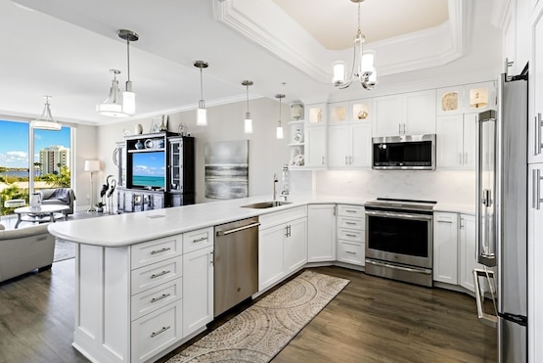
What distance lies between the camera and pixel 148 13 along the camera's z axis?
2074mm

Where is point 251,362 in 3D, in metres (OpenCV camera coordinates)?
(-0.14, 1.28, 2.11)

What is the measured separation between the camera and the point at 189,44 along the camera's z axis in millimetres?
2555

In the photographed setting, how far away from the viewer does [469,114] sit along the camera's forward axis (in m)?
3.39

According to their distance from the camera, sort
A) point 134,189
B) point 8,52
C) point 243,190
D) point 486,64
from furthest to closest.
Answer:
point 134,189
point 243,190
point 8,52
point 486,64

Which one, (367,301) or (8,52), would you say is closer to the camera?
(367,301)

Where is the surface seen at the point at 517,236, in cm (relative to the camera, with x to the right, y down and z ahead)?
(110, 24, 128)

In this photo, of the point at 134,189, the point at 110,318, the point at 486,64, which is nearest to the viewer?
the point at 110,318

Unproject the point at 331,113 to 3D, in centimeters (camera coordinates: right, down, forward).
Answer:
(92, -106, 444)

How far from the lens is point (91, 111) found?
283 inches

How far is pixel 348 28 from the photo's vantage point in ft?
9.81

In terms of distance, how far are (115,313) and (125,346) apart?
0.22 meters

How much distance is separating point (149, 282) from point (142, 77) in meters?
3.66

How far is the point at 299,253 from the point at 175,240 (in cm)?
207

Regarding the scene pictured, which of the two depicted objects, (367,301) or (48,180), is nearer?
(367,301)

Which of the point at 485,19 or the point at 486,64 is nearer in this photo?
the point at 485,19

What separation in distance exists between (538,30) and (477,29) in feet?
4.57

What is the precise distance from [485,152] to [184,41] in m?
2.42

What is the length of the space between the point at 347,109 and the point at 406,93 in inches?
32.6

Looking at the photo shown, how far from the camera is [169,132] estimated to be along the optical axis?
21.5 feet

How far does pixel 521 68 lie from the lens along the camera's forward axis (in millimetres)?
1558

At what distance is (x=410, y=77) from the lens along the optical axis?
3491mm

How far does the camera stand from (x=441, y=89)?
3549 mm
